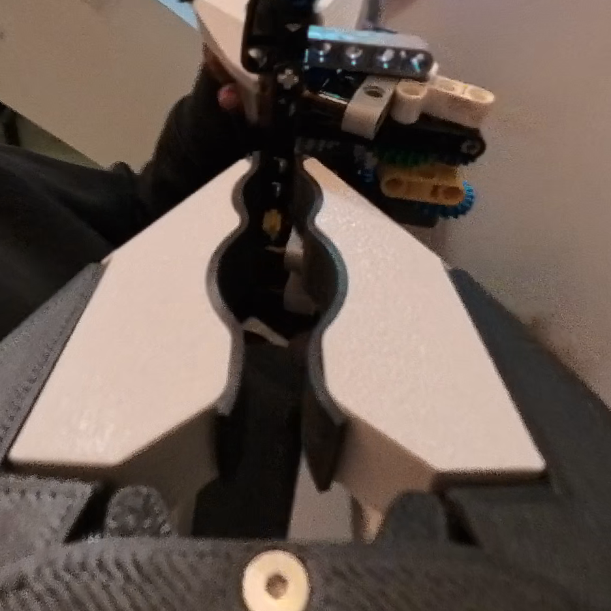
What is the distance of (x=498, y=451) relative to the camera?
7.1cm

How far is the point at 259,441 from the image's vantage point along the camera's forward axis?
0.912ft

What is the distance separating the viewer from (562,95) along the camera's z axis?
201mm

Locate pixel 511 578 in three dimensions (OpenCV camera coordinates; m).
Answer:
(0.019, 0.024, 0.057)

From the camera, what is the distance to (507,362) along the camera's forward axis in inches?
3.19

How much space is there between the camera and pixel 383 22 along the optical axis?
42.2cm

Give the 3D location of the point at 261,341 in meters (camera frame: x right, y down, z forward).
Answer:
(-0.029, 0.017, 0.357)

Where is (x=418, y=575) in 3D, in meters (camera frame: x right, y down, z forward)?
(0.010, 0.024, 0.057)

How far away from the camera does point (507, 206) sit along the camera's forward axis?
0.648ft

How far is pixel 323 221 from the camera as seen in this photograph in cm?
10.5

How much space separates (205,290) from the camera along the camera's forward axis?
0.292 feet

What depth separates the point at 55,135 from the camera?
4364 mm
